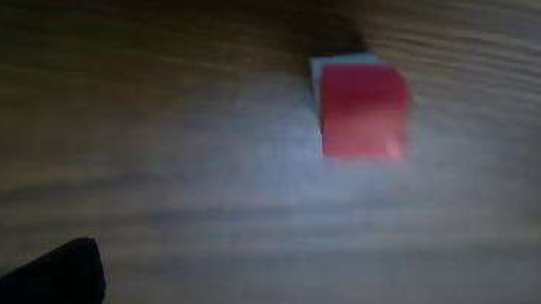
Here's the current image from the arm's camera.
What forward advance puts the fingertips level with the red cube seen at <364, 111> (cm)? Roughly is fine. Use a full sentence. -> The forward distance from the fingertips along the gripper's axis to the red cube seen at <364, 111> is 6 centimetres.
